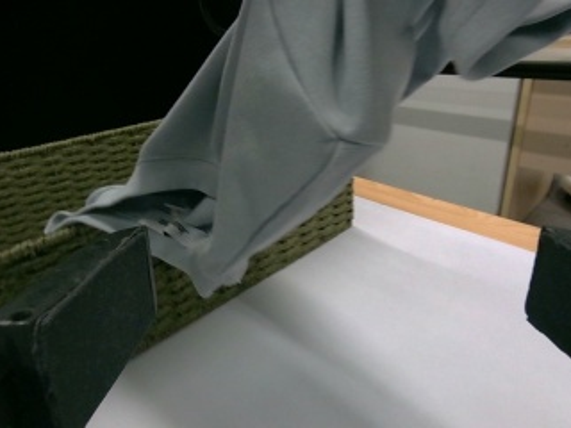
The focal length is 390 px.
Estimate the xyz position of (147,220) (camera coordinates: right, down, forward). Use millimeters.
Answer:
(-89, 4, 256)

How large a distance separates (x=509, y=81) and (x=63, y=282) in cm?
144.6

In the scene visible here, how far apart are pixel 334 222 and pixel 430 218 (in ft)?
0.497

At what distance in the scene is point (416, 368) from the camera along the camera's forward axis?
27.3cm

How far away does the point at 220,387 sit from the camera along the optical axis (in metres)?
0.276

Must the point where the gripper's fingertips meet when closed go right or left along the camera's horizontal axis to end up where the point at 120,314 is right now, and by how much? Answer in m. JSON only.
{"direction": "left", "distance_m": 0.047}

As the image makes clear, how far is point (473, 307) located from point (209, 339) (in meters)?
0.223

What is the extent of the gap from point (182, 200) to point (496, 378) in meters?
0.245

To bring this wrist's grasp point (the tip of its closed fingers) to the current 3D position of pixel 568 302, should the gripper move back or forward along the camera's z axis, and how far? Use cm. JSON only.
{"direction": "back", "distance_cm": 3.5}

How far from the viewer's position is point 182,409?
264 millimetres

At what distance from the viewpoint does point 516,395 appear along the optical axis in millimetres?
245

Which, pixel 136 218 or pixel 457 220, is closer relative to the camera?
pixel 136 218

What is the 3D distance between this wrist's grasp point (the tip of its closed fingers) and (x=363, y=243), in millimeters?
328

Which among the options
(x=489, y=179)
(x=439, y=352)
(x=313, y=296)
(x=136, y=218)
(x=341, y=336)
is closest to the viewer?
(x=136, y=218)

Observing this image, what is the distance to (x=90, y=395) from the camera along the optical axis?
0.225 ft

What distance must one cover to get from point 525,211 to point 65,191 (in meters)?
1.680

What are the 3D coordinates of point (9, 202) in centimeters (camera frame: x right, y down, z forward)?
(-30.9, -1.3, 44.9)

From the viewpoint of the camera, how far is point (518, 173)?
4.465 ft

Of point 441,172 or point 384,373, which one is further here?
point 441,172

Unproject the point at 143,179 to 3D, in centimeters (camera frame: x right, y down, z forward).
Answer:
(-8.9, -2.2, 24.9)

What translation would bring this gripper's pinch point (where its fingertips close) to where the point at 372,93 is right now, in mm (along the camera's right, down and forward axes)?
(20, -54, 40)

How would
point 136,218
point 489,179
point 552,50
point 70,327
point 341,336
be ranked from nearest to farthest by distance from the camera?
point 70,327
point 136,218
point 341,336
point 552,50
point 489,179

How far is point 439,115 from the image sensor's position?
141.7 centimetres

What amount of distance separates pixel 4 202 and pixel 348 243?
388 mm

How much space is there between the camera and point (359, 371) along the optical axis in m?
0.276

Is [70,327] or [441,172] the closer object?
[70,327]

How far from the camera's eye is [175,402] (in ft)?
0.887
